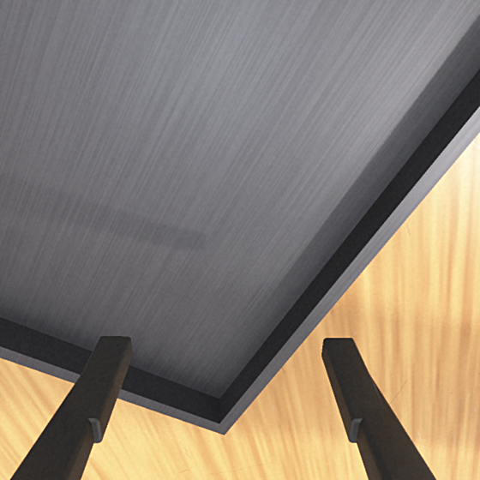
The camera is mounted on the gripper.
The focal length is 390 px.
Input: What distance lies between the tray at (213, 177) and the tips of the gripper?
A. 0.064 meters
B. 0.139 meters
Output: A. 0.064 meters
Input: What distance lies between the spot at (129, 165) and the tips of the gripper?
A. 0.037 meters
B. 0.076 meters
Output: B. 0.076 meters
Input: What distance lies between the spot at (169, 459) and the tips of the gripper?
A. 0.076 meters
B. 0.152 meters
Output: B. 0.152 meters
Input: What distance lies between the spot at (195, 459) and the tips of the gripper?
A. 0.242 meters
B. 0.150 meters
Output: B. 0.150 meters
